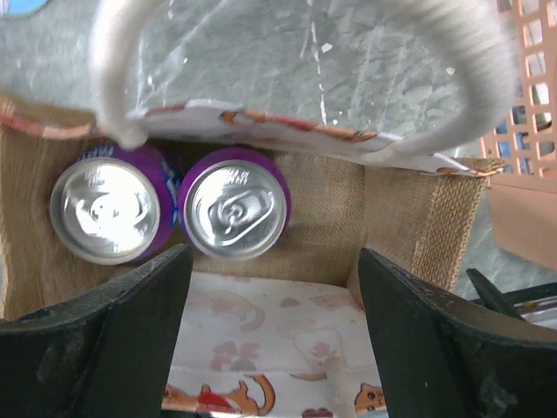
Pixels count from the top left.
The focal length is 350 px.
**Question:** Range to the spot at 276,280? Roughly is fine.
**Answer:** 31 cm.

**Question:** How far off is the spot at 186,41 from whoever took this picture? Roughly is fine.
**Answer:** 27 cm.

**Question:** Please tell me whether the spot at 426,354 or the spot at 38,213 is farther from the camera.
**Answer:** The spot at 38,213.

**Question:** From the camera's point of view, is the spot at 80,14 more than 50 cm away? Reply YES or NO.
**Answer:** NO.

